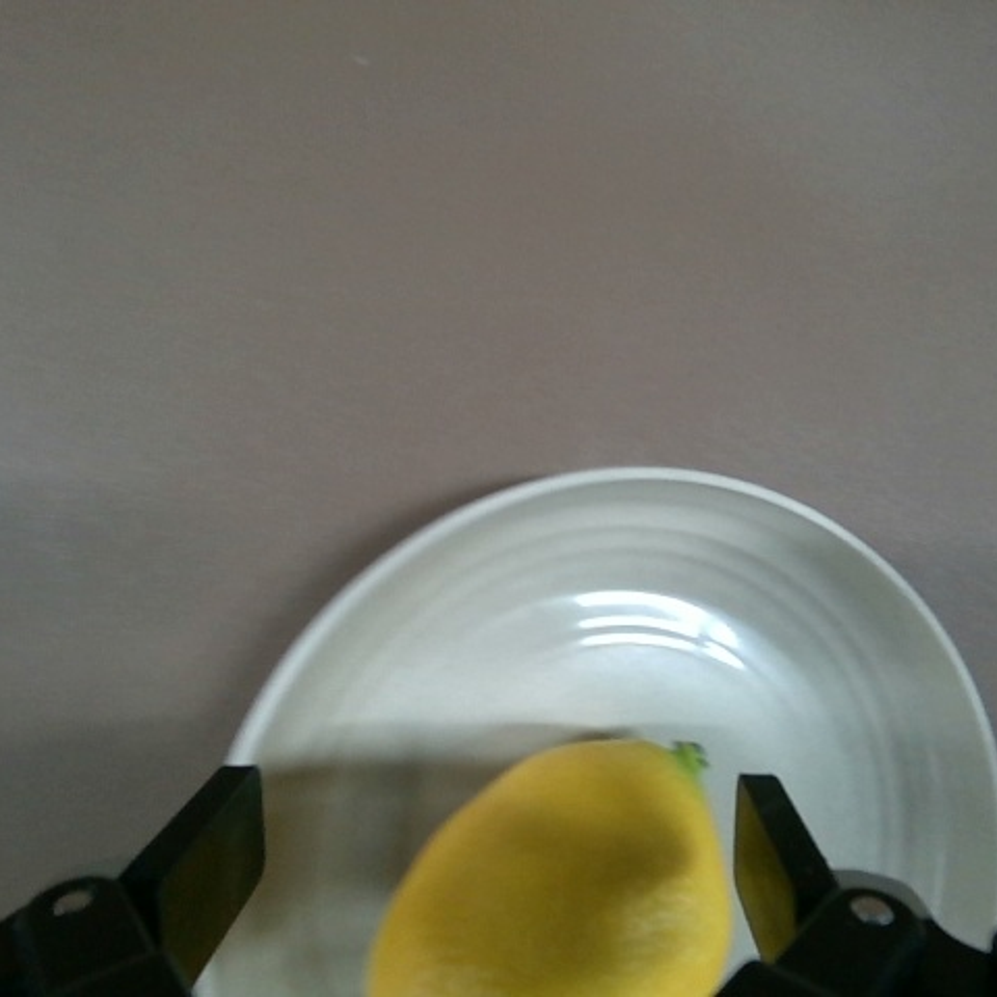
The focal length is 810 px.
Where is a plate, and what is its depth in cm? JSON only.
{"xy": [661, 603], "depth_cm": 20.1}
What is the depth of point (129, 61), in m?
0.189
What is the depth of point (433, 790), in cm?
19.0
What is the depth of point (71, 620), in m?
0.181
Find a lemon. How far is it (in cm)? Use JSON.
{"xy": [574, 883], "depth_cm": 14.3}
